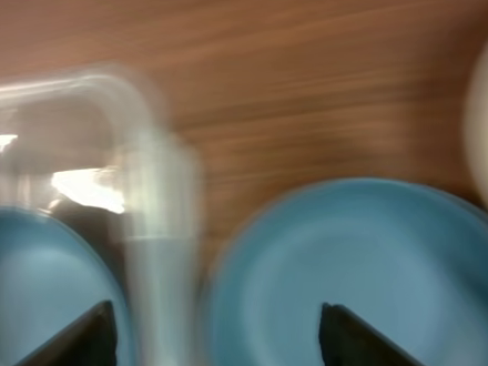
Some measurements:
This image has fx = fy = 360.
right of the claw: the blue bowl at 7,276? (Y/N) N
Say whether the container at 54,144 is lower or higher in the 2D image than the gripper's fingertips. The container at 54,144 is higher in the 2D image.
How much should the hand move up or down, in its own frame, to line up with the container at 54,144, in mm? In the tool frame, the vertical correction needed to align with the container at 54,144 is 25 mm down.
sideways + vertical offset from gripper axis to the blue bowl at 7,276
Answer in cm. Go 19.4 cm to the left and 13.0 cm down.
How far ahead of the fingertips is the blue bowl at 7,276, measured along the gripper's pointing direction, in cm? Around 17.8 cm to go.
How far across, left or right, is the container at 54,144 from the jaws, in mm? Approximately 151 mm to the left.
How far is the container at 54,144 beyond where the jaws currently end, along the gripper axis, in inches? Estimated 8.8 in.
